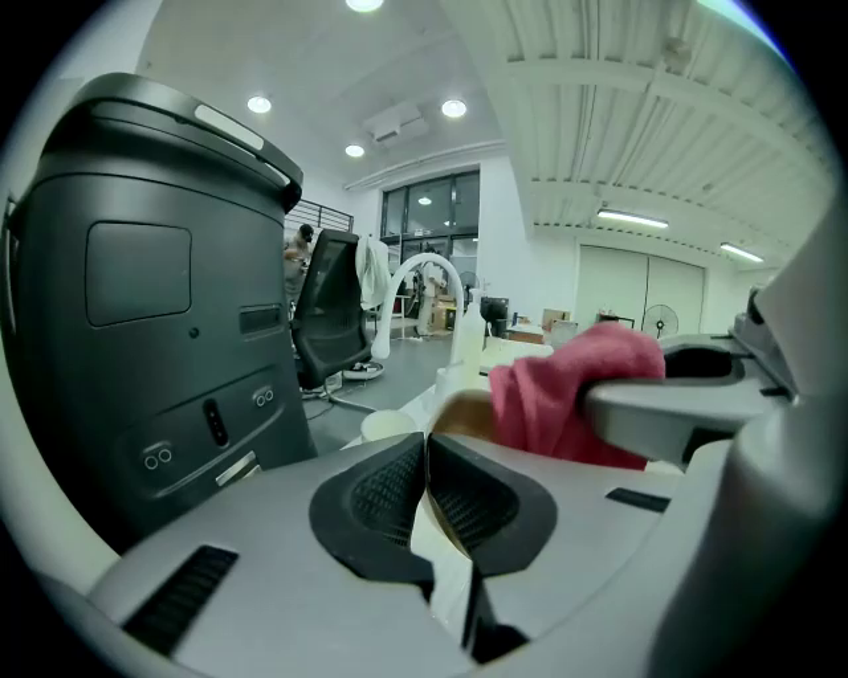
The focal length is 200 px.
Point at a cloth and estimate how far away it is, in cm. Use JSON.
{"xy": [372, 253], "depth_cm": 75.8}
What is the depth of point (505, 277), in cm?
460.1
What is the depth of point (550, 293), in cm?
425.0
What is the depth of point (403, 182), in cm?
533.4
